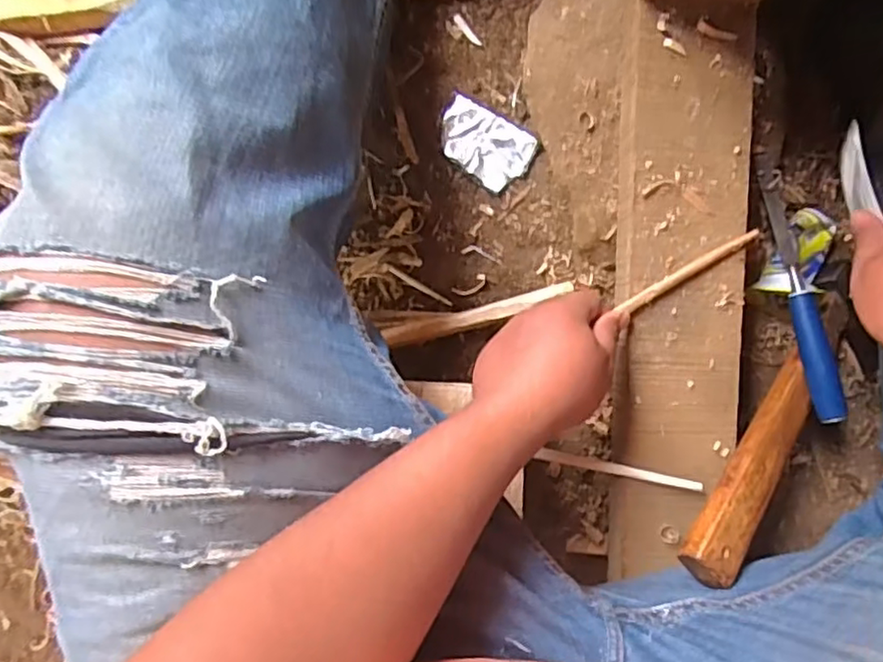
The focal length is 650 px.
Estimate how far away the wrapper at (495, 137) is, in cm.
58.6
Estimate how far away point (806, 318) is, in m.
0.523
